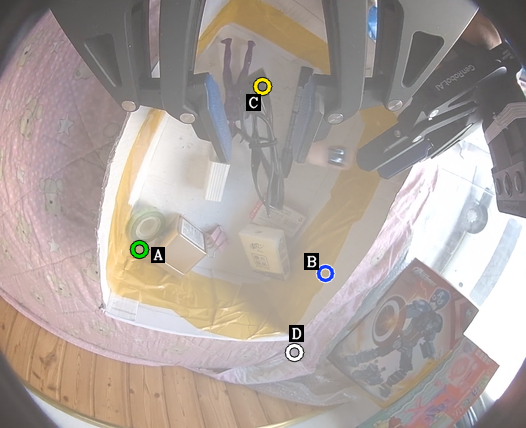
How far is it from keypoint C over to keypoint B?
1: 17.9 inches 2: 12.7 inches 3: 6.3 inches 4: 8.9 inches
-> 4
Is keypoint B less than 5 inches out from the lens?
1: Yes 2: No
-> 2
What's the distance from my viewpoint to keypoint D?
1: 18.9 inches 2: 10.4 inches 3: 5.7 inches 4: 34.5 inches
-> 1
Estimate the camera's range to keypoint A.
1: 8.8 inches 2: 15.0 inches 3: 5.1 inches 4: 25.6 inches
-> 1
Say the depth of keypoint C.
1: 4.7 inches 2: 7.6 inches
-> 2
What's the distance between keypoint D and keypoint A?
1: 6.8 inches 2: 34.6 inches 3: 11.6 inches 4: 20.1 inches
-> 4
